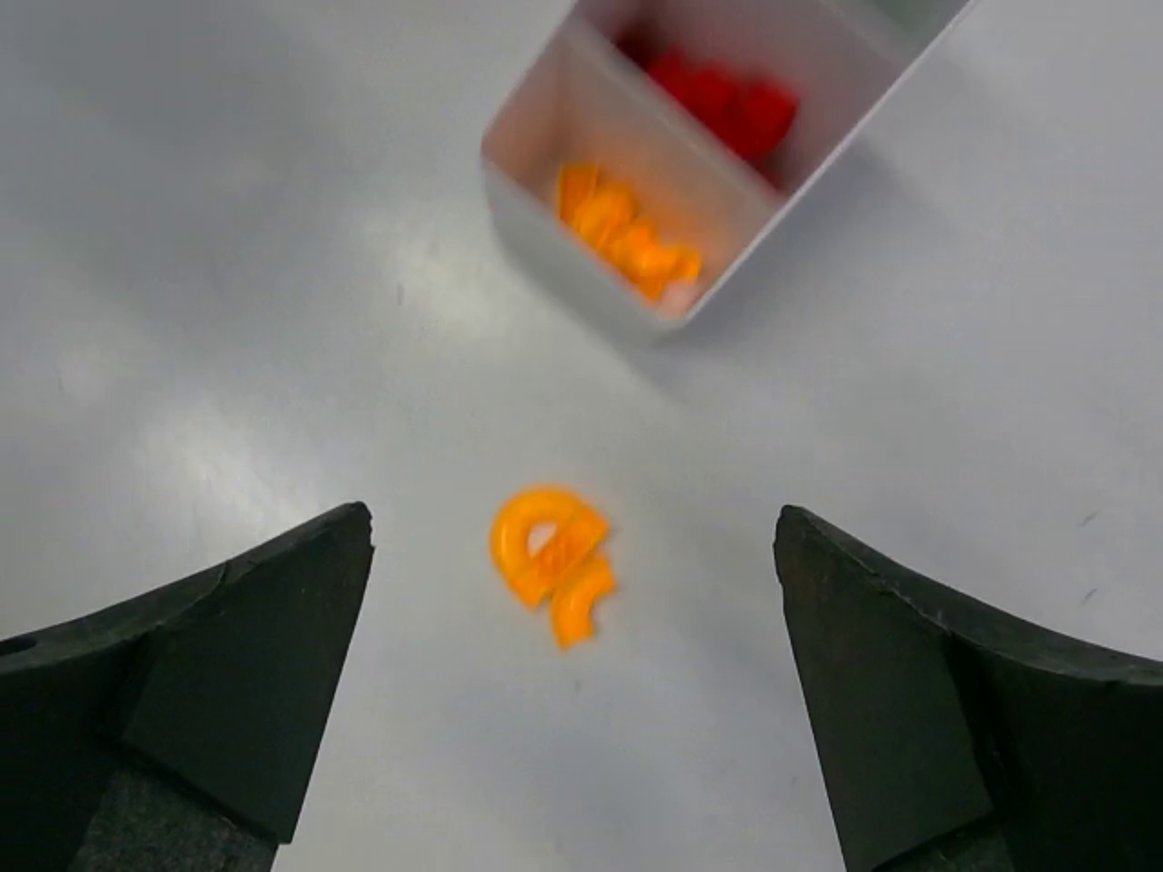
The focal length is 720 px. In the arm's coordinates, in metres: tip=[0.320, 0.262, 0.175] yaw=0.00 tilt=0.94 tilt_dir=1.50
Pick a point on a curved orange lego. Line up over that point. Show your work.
Curved orange lego: at (571, 607)
Going straight down, the gripper lands at: (551, 498)
Error right in the image: about 0.008 m
Error up in the image: about -0.046 m
Image right, in the arm's axes = (cos(yaw), sin(yaw)) = (cos(0.00), sin(0.00)) = (1.000, 0.000)
Image up, in the arm's axes = (-sin(yaw), cos(yaw)) = (0.000, 1.000)
Move = error right * image right + error up * image up = 0.008 * (1.000, 0.000) + (-0.046) * (0.000, 1.000) = (0.008, -0.046) m
New position = tip + move = (0.320, 0.262) + (0.008, -0.046) = (0.328, 0.216) m
Length of the move = sqrt(0.008^2 + (-0.046)^2) = 0.047 m
Lined up before moving (within 0.02 m)? 0.047 >= 0.02, so no
